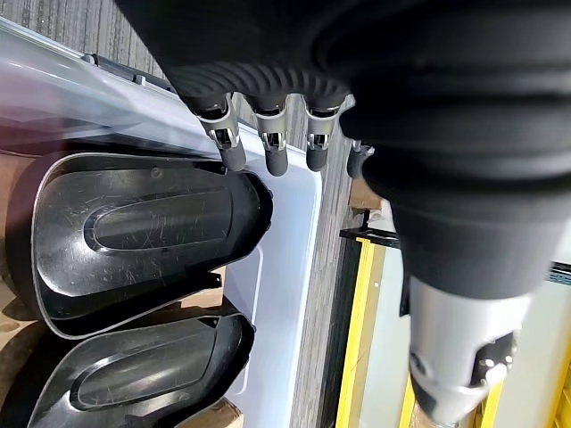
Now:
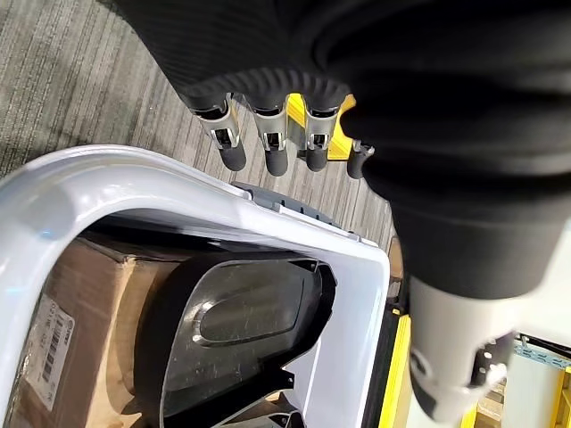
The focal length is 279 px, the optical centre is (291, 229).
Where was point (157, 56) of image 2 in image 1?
on the gripper
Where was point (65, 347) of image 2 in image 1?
out of view
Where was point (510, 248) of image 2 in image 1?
on the gripper
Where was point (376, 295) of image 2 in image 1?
[312, 204]
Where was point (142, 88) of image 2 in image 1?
out of view
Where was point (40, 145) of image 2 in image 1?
out of view
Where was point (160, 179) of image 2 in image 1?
out of view
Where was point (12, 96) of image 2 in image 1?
out of view
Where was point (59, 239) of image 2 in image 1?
out of view
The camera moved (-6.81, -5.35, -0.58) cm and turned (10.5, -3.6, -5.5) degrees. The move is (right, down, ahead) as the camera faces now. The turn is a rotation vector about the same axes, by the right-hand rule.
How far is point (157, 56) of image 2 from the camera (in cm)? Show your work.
Match in image 1: it moves with the camera, so can't triangulate
Depth ≈ 7.9 cm
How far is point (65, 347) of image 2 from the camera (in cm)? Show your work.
Match in image 1: out of view, so can't triangulate
Depth ≈ 20.6 cm
